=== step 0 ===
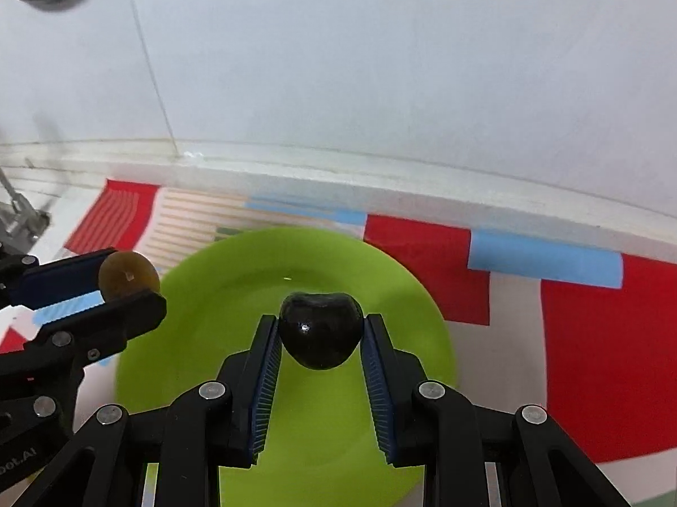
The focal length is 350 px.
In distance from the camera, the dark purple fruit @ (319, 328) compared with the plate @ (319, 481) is closer.
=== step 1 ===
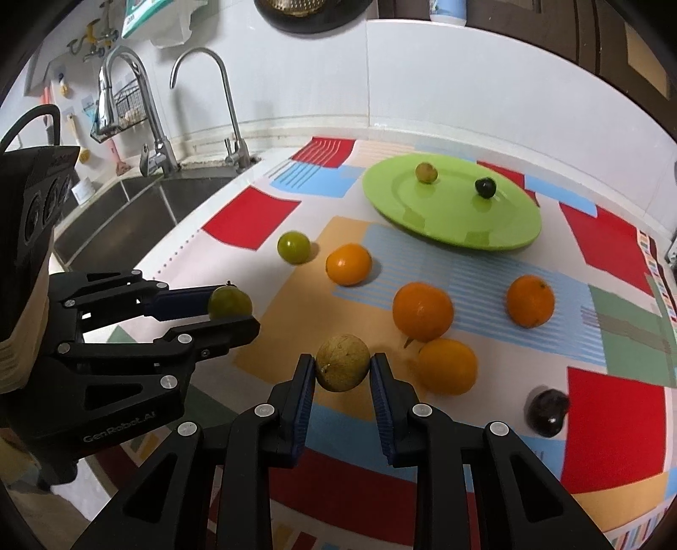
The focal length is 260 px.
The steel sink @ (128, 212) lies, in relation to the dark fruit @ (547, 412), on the left side of it in the image.
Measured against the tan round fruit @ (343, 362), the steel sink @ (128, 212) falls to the left in the image.
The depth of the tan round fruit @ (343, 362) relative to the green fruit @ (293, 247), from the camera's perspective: closer.
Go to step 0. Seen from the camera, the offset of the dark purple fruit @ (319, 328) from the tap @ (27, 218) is 0.369 meters to the right, 0.047 meters down and 0.218 meters back.
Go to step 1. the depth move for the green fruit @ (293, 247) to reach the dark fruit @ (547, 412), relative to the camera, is closer
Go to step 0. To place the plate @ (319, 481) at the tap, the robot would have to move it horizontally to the left in the image.
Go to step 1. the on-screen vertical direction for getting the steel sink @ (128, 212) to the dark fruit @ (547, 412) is down
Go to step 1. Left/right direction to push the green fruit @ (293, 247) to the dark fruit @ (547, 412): right.
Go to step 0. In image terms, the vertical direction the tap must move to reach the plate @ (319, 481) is down.
